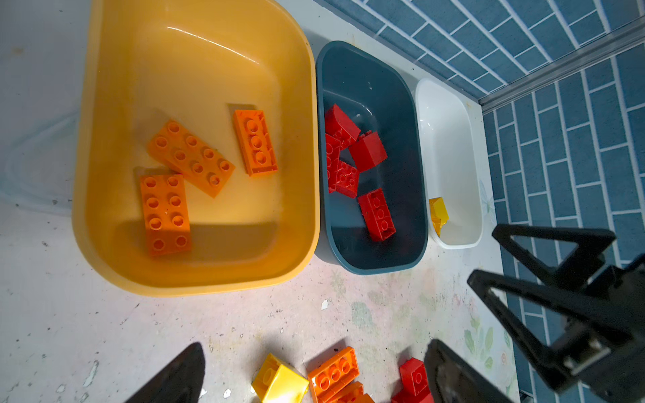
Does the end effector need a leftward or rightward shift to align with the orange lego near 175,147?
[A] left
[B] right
A
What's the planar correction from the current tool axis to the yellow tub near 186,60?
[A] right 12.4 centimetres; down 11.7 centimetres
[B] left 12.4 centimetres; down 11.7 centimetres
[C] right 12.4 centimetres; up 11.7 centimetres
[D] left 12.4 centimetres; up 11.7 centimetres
D
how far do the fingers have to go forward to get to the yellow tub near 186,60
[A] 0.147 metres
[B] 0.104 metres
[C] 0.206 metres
C
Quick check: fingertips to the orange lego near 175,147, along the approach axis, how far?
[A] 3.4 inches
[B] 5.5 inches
B
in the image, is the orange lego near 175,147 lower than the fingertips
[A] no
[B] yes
A
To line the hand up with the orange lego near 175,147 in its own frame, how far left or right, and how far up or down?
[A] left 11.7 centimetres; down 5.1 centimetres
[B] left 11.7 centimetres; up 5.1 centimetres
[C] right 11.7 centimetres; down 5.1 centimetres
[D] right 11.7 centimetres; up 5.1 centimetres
B
